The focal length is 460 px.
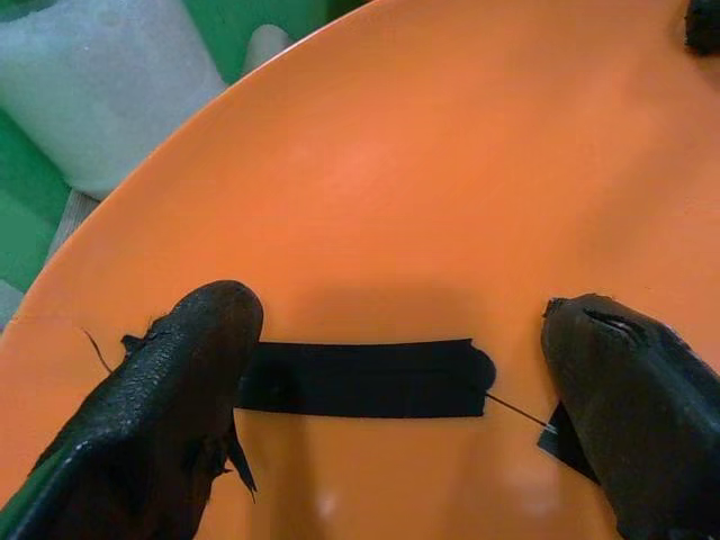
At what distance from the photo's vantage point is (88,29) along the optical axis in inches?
8.60

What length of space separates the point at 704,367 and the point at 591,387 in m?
0.02

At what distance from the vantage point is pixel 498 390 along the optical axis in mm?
104

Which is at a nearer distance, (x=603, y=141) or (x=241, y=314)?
(x=241, y=314)

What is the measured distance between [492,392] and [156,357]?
0.07 m

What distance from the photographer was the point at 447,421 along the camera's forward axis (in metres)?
0.10

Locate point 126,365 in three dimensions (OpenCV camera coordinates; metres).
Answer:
(-0.035, 0.014, 0.068)

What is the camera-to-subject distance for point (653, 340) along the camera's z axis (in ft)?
0.24

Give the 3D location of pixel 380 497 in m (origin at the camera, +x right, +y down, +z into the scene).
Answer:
(0.004, 0.050, 0.101)

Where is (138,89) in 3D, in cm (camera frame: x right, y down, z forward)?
(-11.9, -9.5, 24.2)

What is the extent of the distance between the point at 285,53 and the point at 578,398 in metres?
0.11

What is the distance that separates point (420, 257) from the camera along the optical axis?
0.389 feet

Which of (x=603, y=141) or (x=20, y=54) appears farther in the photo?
(x=20, y=54)

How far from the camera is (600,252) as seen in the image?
0.358 ft

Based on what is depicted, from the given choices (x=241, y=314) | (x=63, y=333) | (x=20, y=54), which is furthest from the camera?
(x=20, y=54)

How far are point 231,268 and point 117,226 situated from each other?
3.1cm

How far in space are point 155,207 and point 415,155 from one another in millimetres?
70

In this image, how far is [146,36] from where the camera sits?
0.802ft

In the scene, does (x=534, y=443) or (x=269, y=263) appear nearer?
(x=534, y=443)

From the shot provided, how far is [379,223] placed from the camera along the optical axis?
12.3 cm

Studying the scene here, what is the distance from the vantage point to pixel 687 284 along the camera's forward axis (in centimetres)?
10.2

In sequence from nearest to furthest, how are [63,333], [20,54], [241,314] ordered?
[241,314] < [63,333] < [20,54]
